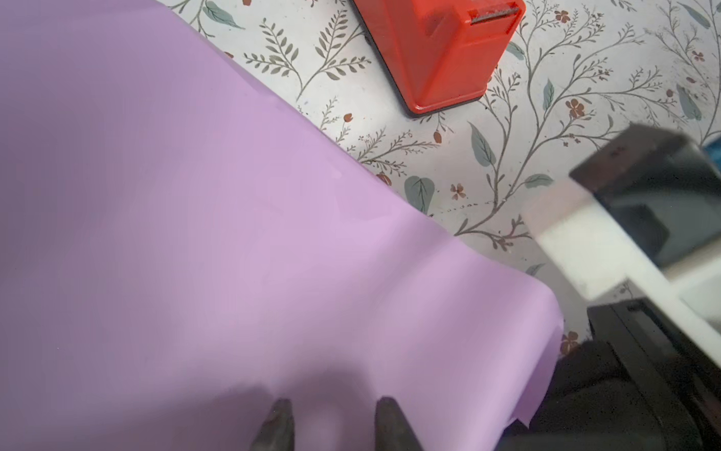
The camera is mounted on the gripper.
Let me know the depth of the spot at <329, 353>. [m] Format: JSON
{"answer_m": 0.100}
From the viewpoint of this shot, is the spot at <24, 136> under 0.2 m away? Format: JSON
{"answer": true}
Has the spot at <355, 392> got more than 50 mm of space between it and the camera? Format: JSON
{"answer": true}
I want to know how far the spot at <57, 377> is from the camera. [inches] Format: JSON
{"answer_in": 3.4}
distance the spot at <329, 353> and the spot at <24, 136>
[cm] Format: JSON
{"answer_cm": 11.7}
